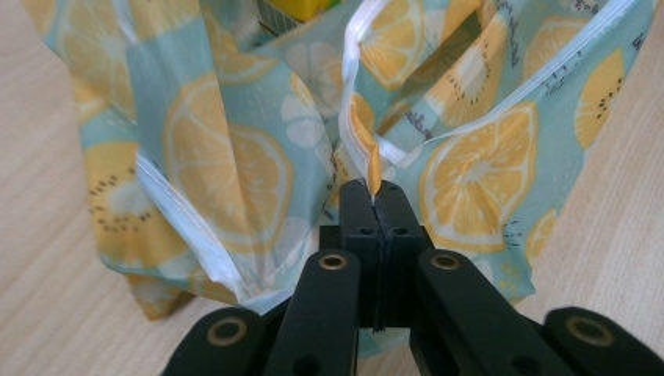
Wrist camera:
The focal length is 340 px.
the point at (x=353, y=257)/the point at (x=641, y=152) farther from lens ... the point at (x=641, y=152)
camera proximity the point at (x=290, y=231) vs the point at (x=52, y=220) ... the point at (x=290, y=231)
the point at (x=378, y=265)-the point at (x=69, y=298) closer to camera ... the point at (x=378, y=265)
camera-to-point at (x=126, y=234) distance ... 10 centimeters
